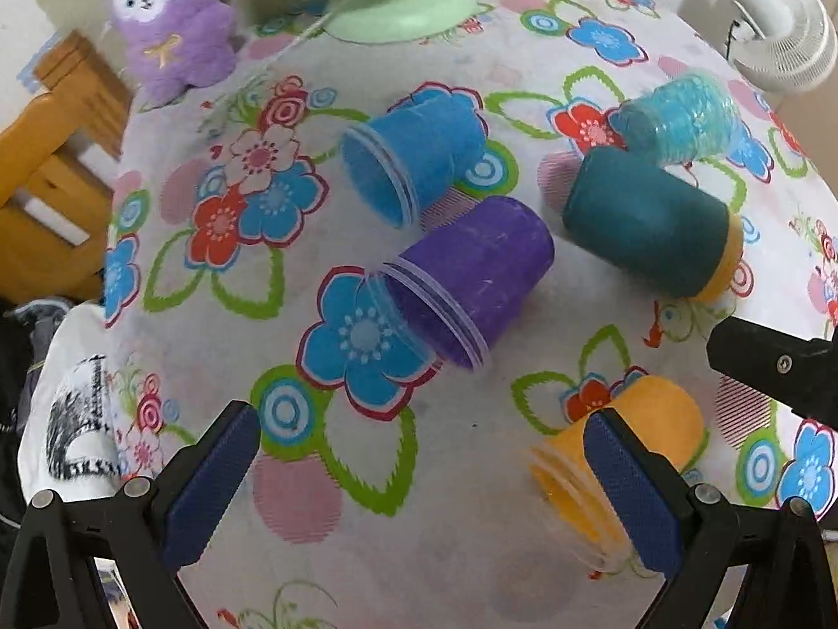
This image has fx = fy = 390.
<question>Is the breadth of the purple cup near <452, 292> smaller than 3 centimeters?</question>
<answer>Nope.</answer>
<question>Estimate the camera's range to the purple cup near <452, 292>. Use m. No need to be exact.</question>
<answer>0.16</answer>
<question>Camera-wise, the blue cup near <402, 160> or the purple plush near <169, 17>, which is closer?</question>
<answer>blue cup</answer>
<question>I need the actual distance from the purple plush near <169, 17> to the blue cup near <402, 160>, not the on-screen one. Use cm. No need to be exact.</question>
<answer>32</answer>
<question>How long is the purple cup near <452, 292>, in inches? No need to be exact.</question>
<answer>4</answer>
